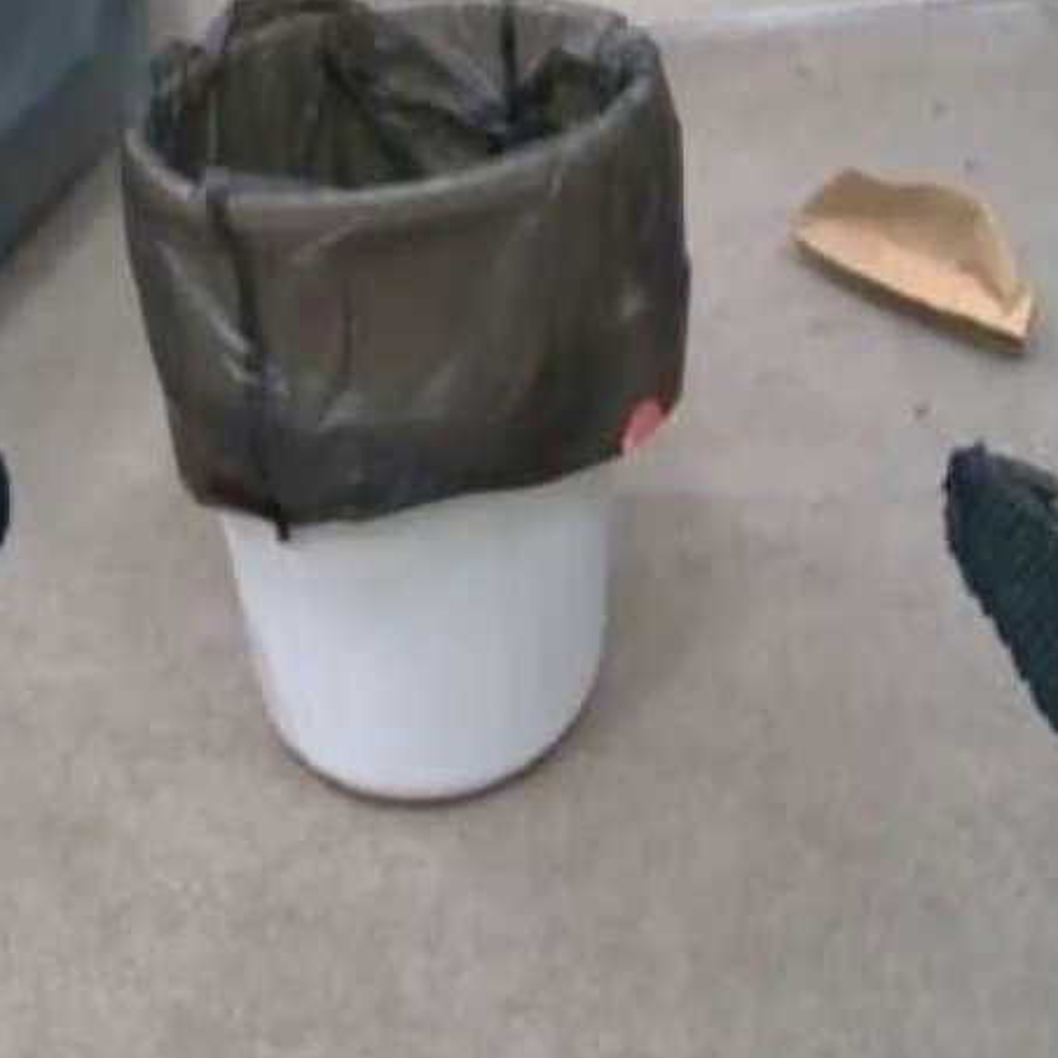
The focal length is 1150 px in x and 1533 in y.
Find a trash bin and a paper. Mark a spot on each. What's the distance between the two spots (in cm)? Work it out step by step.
Trash bin: pixel (410, 221), depth ≈ 47.0 cm
Paper: pixel (925, 244), depth ≈ 92.0 cm
Difference in the image plane ≈ 43.3 cm
Depth difference = 92.0 - 47.0 = 45.0 cm
Straight-line distance = √(difference in the image plane² + depth difference²) = √(43.3² + 45.0²) = 62.4 cm
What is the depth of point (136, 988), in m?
0.56
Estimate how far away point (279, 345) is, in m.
0.50
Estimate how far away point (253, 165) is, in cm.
66.4
